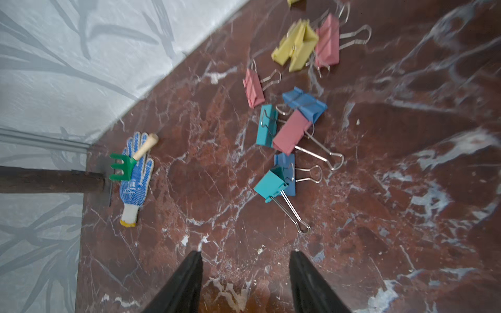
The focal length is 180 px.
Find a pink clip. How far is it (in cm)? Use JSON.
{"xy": [291, 133], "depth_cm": 21.9}
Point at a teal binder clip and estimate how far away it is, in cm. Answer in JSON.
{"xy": [272, 185], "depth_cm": 21.7}
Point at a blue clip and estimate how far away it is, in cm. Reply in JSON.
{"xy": [298, 100], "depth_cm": 22.3}
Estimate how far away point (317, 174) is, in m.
0.216
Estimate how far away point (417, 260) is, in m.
0.160
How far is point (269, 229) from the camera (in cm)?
24.0
